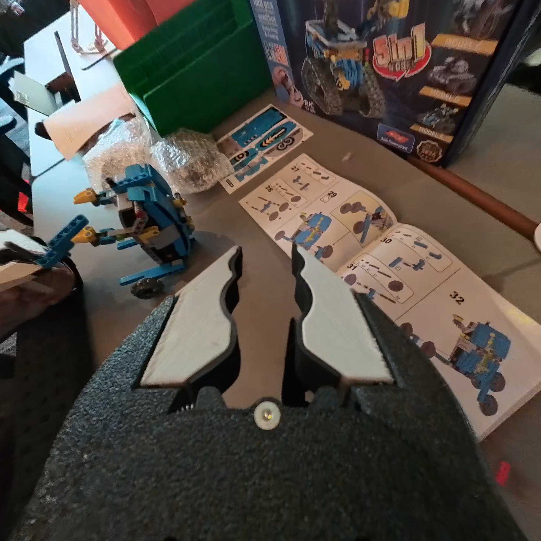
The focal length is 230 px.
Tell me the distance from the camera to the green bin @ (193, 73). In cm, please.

Approximately 35.6 cm.

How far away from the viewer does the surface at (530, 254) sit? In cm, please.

Approximately 22.7 cm.

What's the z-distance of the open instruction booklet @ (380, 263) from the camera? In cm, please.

Approximately 24.7 cm.

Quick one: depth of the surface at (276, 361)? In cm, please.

Approximately 24.8 cm.

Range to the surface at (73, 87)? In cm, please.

Approximately 80.3 cm.

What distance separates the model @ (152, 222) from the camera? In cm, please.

Approximately 25.5 cm.

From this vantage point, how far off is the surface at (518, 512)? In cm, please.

Approximately 16.5 cm.

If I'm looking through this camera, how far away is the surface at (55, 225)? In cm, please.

Approximately 44.8 cm.

